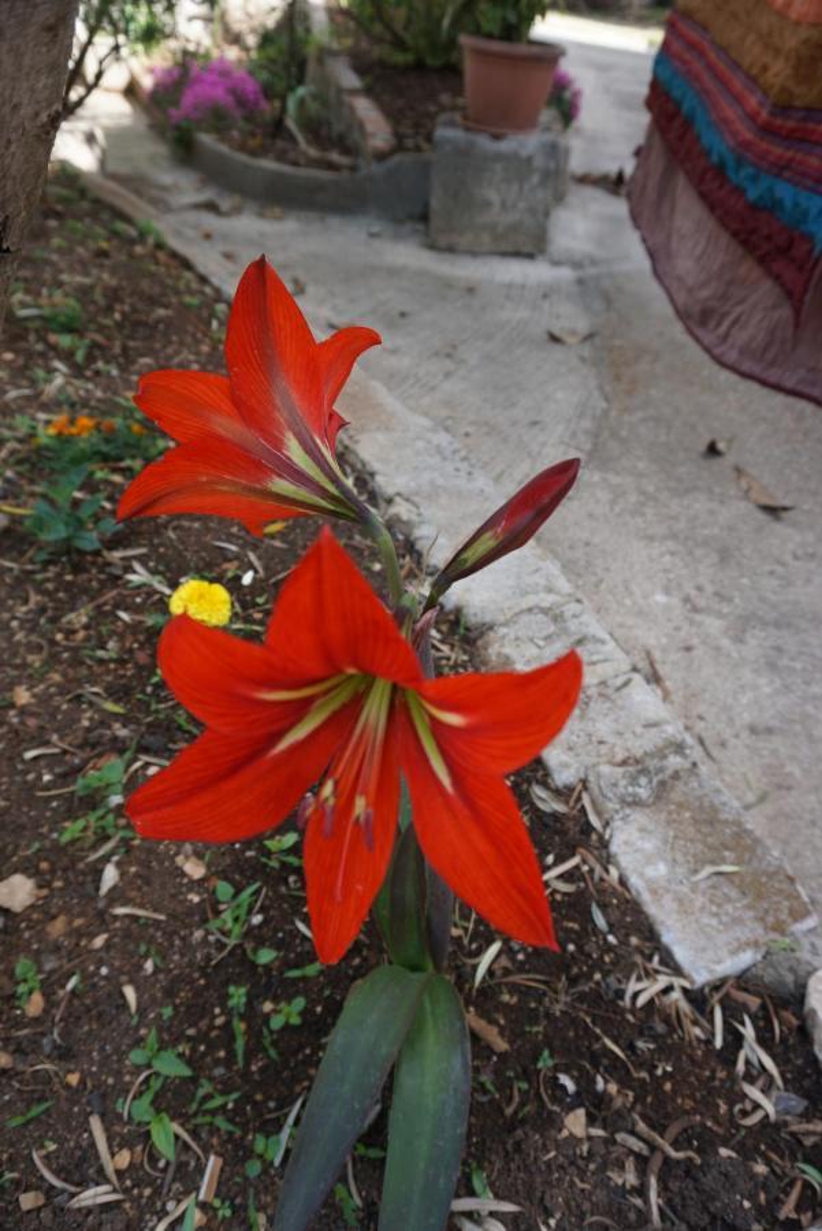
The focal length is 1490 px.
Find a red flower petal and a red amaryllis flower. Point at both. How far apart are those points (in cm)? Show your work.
Red flower petal: at (478, 843), depth ≈ 48.0 cm
Red amaryllis flower: at (357, 751), depth ≈ 49.8 cm
Difference in the image plane ≈ 4.8 cm
Depth difference = 49.8 - 48.0 = 1.8 cm
Straight-line distance = √(difference in the image plane² + depth difference²) = √(4.8² + 1.8²) = 5.1 cm
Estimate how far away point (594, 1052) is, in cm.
63.1
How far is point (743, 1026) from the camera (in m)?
0.651
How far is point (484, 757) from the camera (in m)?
0.474
